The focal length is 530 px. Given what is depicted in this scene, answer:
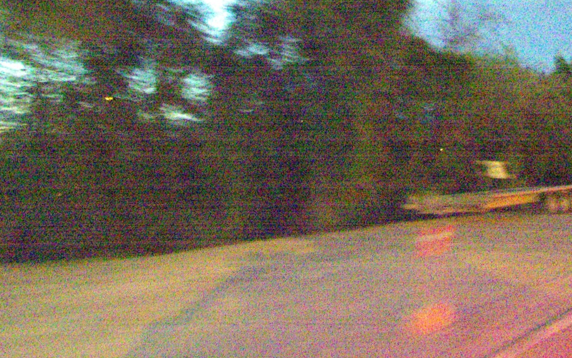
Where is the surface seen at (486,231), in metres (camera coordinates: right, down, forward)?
(3.85, 0.95, 10.57)

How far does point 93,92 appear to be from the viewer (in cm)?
1001

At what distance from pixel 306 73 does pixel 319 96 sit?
3.09ft

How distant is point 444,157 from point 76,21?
1094 centimetres

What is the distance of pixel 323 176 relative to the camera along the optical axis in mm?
13178

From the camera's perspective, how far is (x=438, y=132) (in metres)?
15.4

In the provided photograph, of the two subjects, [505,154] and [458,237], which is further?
[505,154]

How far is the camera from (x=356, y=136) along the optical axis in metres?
13.3

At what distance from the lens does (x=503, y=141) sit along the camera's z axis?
1979 centimetres

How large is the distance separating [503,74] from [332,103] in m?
6.51

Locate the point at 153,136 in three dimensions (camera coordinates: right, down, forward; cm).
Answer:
(-311, -96, 1220)

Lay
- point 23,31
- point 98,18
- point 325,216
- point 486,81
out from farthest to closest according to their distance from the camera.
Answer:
point 486,81 → point 325,216 → point 98,18 → point 23,31

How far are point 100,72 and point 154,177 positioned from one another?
4378 millimetres

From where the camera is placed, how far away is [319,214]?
13.2m

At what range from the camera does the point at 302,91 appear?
1548cm

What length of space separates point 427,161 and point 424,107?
2.89m

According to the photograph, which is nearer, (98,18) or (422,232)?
(98,18)

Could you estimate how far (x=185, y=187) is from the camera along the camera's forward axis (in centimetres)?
1436

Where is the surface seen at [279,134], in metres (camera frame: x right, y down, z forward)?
(-0.20, -1.18, 14.66)

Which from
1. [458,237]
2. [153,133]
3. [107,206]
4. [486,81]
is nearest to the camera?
[458,237]

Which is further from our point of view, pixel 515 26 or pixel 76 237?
pixel 515 26

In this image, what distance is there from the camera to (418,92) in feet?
44.6

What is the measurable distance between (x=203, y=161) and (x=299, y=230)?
3912 mm
